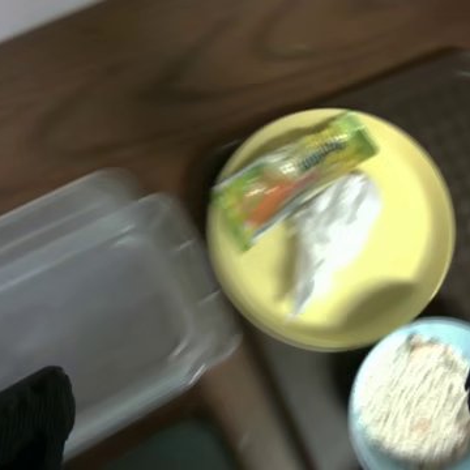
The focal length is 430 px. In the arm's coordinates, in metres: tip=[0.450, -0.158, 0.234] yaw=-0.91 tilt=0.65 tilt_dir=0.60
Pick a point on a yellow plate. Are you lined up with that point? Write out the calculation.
Yellow plate: at (387, 286)
Where the gripper would land if lowered straight down: (251, 336)
Gap right in the image ~ 0.107 m
Gap up in the image ~ 0.038 m
Image right, in the arm's axes = (cos(yaw), sin(yaw)) = (cos(-0.91), sin(-0.91)) = (0.614, -0.790)
Image up, in the arm's axes = (-sin(yaw), cos(yaw)) = (0.790, 0.614)
Move = gap right * image right + gap up * image up = 0.107 * (0.614, -0.790) + 0.038 * (0.790, 0.614) = (0.096, -0.061) m
New position = tip + move = (0.450, -0.158) + (0.096, -0.061) = (0.546, -0.219) m
Length of the move = sqrt(0.096**2 + (-0.061)**2) = 0.114 m
Lined up (within 0.02 m)? 0.114 >= 0.02, so no
